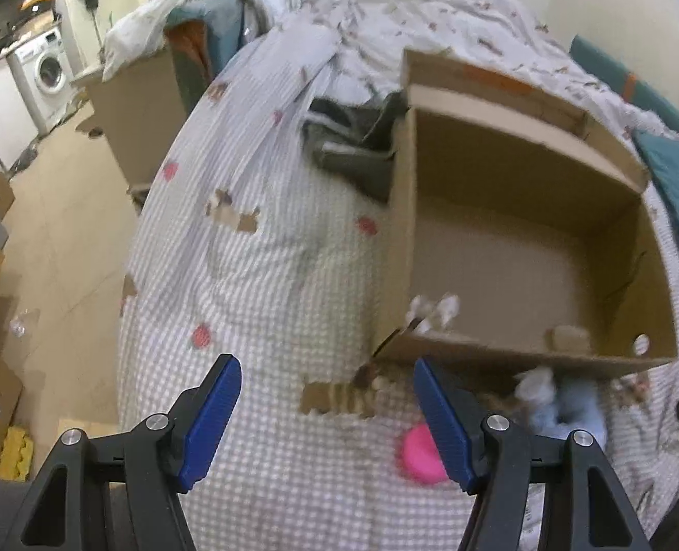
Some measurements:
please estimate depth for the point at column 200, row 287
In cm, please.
Roughly 27.5 cm.
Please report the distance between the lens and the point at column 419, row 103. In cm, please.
Its depth is about 24.1 cm.
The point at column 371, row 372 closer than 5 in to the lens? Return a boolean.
False
